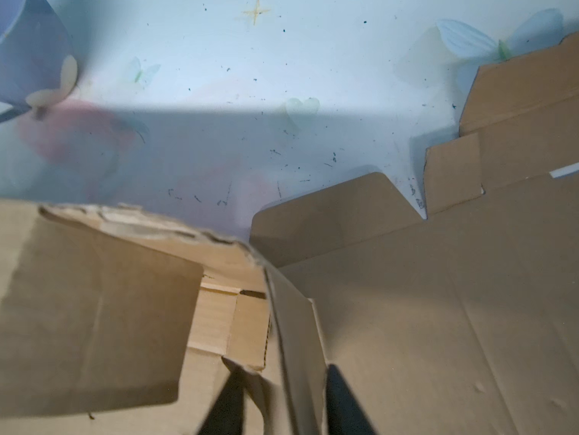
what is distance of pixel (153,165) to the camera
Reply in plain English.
That's 10.3 inches.
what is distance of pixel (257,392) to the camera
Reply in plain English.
That's 7.5 inches.
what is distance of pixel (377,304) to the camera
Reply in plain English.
That's 7.9 inches.
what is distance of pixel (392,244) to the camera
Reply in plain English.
That's 8.3 inches.
